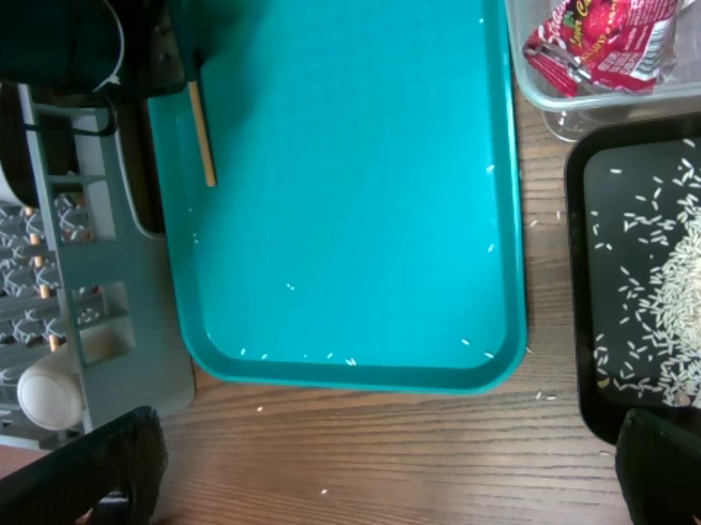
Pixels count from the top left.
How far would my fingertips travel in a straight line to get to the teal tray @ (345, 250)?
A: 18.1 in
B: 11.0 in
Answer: B: 11.0 in
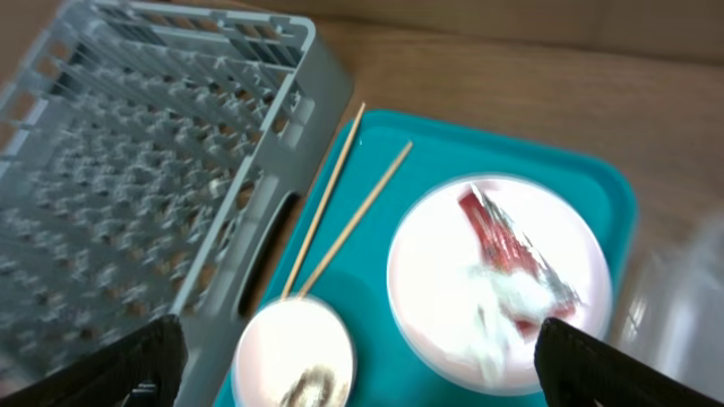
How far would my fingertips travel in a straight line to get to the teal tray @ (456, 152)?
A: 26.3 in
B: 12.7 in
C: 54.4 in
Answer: B: 12.7 in
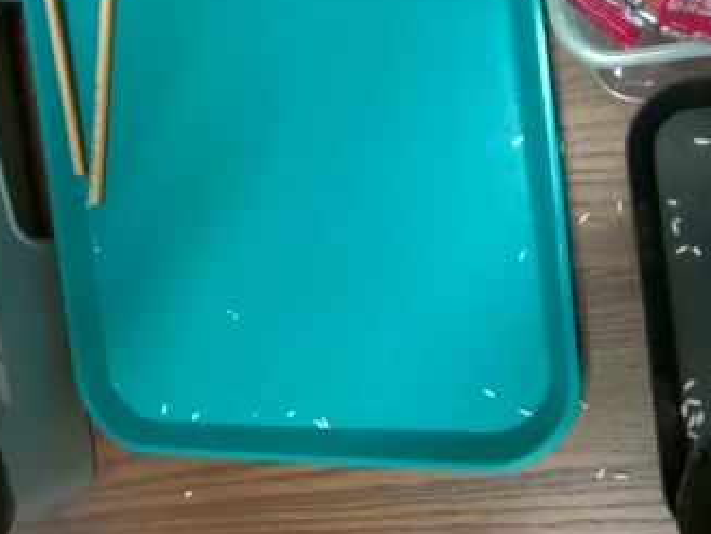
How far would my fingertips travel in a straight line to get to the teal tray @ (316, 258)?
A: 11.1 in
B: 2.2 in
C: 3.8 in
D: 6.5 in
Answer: A: 11.1 in
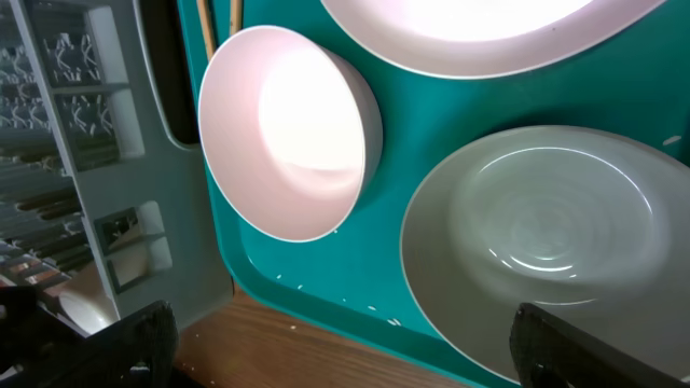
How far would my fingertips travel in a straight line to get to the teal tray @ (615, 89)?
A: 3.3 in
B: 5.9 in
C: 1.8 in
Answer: B: 5.9 in
